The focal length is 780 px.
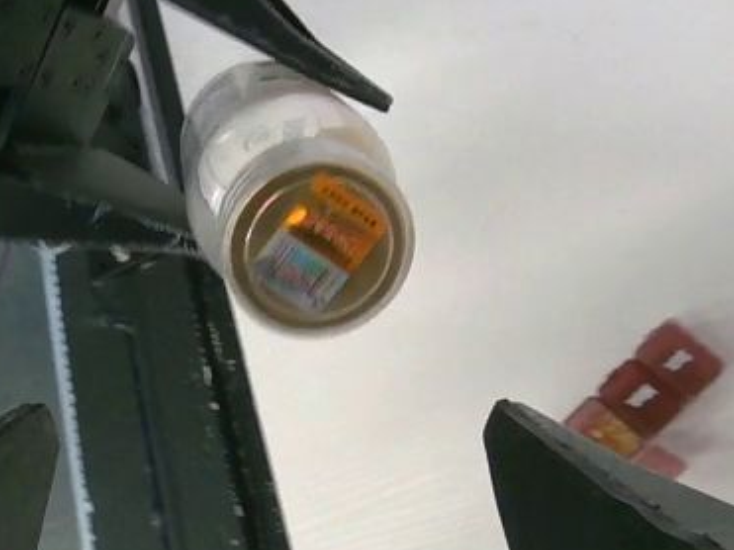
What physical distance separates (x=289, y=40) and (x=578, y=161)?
0.35 meters

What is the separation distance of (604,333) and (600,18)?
0.22 metres

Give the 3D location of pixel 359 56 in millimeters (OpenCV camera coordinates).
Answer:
(-8, -167, 609)

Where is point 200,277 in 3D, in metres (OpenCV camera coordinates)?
(-0.128, 0.002, 0.586)

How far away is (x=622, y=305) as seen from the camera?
481 mm

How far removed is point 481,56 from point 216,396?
30.8 cm

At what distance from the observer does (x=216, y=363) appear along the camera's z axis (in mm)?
556

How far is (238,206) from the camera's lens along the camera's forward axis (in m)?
0.15

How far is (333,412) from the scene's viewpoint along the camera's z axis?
1.685ft

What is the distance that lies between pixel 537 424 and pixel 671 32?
474mm

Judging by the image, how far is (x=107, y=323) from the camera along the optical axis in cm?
59.2

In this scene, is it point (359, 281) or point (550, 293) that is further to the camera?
point (550, 293)

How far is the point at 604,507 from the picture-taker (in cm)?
10.0

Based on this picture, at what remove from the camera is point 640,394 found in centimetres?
43.8

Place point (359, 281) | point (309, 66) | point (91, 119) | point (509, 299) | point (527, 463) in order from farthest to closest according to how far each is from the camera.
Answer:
point (509, 299), point (91, 119), point (309, 66), point (359, 281), point (527, 463)

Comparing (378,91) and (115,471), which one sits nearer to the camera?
(378,91)

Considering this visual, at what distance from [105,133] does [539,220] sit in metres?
0.35

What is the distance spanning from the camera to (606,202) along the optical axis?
507 millimetres

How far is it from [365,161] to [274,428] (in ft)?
1.29

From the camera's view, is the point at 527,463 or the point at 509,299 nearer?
the point at 527,463

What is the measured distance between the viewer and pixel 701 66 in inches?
20.48

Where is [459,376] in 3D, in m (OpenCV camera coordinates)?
(0.058, 0.065, 0.495)

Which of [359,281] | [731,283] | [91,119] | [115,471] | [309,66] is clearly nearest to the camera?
[359,281]
